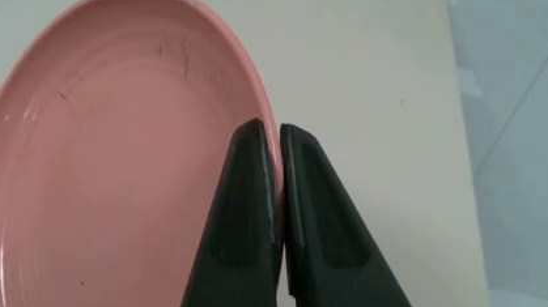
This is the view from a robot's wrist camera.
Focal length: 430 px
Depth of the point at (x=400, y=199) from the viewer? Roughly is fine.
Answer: It's roughly 41 centimetres from the lens.
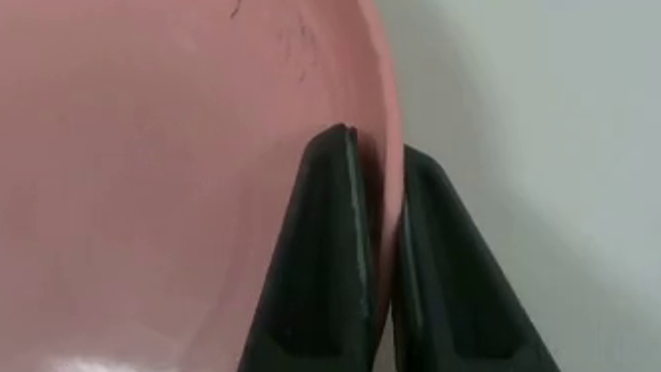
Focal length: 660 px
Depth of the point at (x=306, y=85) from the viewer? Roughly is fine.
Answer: It's roughly 15 centimetres from the lens.
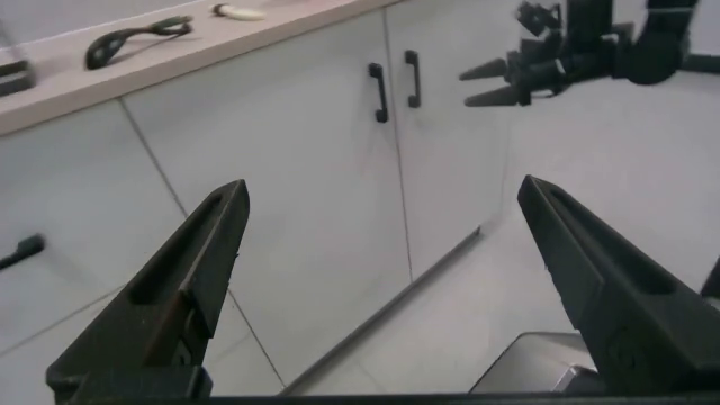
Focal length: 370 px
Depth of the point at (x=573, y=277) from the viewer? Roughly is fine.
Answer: It's roughly 10 centimetres from the lens.
